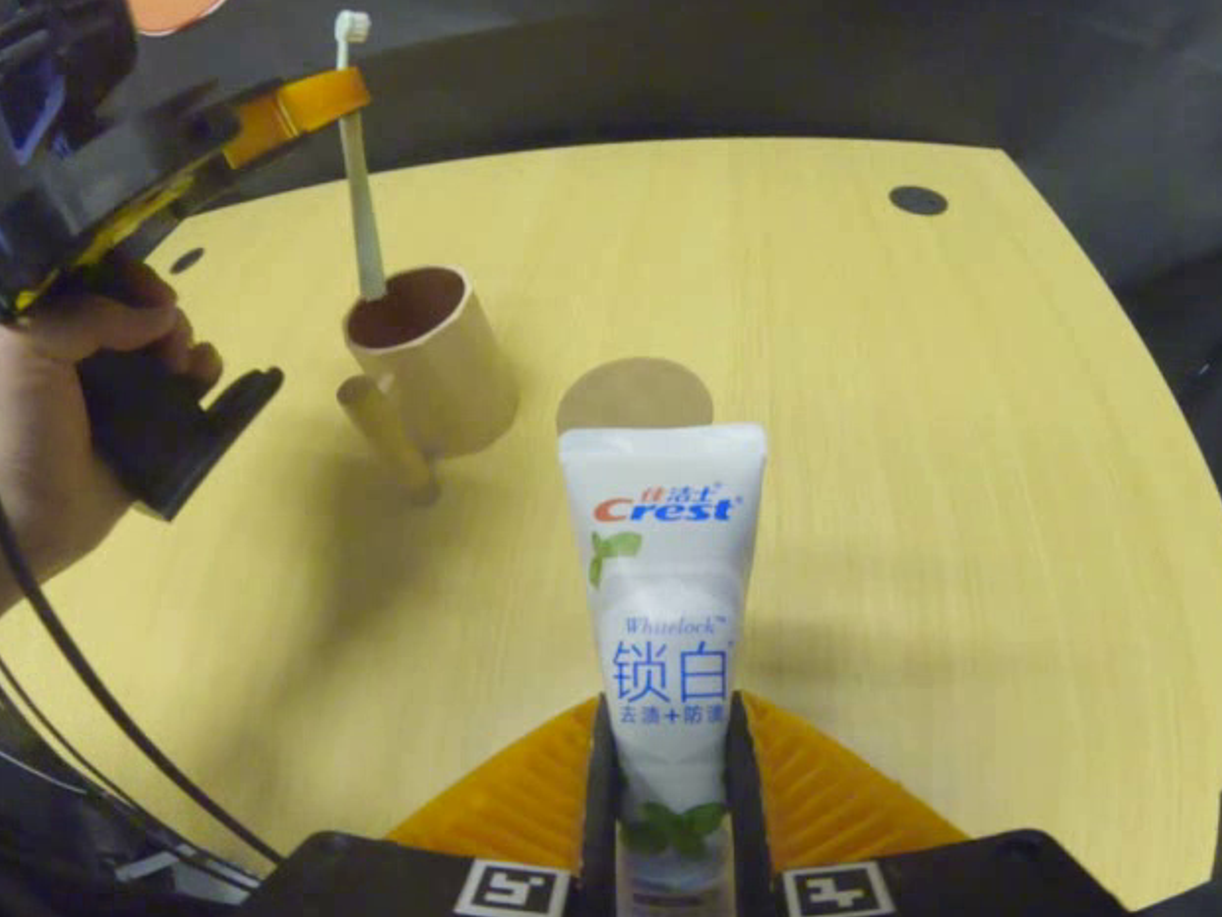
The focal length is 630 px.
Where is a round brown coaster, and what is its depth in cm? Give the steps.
Position in the image: (634, 392)
Endpoints: (562, 397), (710, 389)
Apparent span = √((710 − 562)² + (397 − 389)²) = 148 px
True span ≈ 8.9 cm
Distance from the camera = focal length × true span ÷ apparent span = 630 × 8.9 ÷ 148 = 37.9 cm
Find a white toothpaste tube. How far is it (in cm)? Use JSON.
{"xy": [664, 583], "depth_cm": 12.8}
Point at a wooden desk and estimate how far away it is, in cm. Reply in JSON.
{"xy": [957, 485], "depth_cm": 32.3}
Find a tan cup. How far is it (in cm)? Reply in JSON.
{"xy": [435, 363], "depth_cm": 29.9}
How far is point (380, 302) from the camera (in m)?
0.328
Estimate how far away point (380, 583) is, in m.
0.300
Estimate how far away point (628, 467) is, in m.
0.138
